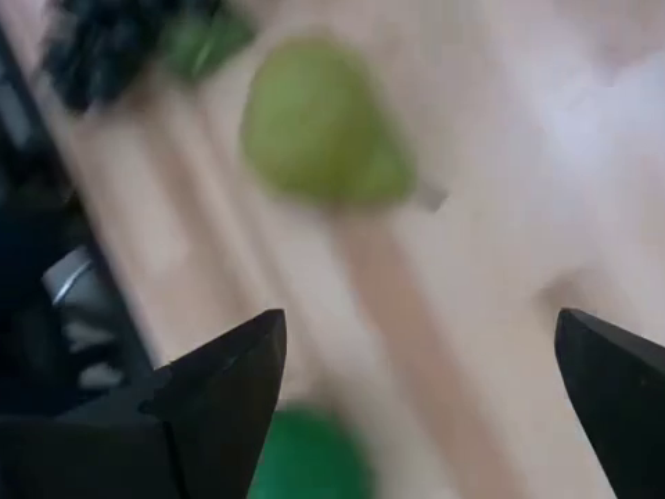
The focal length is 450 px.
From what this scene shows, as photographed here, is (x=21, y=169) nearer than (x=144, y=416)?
No

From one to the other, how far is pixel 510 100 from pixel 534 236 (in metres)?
0.07

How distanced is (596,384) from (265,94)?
0.576 feet

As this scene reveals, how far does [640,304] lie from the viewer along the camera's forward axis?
21.2 centimetres

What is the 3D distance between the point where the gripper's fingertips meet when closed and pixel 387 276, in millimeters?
150

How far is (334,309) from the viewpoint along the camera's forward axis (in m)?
0.27

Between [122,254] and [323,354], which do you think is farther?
[122,254]

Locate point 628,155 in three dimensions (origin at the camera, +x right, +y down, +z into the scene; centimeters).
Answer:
(15.0, -4.8, 21.3)

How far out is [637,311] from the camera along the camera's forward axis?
0.21m

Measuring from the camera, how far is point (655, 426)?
66 millimetres

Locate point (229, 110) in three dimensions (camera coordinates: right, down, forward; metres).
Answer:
(-0.063, -0.087, 0.290)

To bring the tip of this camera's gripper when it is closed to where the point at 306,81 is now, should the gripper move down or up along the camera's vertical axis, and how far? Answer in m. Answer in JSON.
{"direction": "up", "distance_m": 0.094}

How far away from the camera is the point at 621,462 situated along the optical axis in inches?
2.96

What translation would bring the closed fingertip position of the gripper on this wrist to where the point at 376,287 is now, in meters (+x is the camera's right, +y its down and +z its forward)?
(0.003, 0.003, 0.152)

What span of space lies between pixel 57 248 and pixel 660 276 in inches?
14.73

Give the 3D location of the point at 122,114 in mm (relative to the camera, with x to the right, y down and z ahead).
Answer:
(-139, -90, 316)

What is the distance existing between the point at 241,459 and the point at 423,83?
221mm

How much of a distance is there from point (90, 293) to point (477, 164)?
275mm

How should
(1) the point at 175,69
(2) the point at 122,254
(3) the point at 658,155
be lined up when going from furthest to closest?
1. (2) the point at 122,254
2. (1) the point at 175,69
3. (3) the point at 658,155

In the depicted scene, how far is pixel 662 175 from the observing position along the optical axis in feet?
0.68

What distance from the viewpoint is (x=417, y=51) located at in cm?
24.9

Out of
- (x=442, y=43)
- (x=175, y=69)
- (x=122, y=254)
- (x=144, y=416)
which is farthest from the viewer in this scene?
(x=122, y=254)

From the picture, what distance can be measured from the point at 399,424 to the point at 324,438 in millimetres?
46

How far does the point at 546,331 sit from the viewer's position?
228mm

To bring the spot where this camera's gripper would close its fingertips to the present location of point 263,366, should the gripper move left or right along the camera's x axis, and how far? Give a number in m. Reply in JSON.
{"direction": "left", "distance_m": 0.036}

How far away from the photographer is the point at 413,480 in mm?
254

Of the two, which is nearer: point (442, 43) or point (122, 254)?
point (442, 43)
